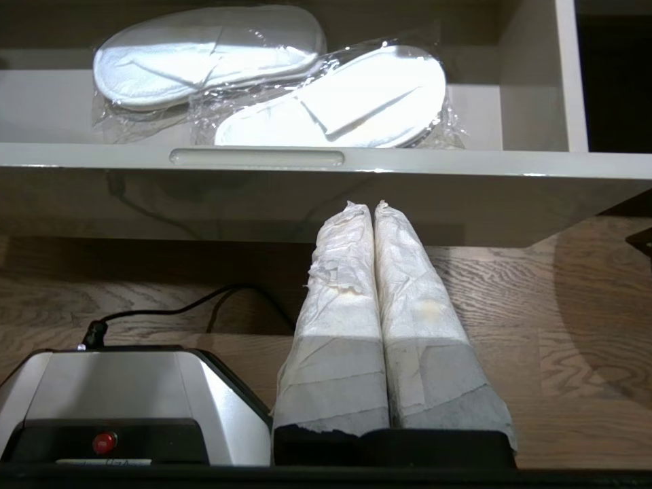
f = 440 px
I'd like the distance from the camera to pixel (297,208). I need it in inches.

14.7

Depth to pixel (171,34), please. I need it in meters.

0.517

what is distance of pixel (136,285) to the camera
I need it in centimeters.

91.2

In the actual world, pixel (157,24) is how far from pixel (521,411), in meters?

0.866

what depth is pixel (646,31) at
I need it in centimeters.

96.5

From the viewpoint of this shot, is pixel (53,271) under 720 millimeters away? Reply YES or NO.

NO

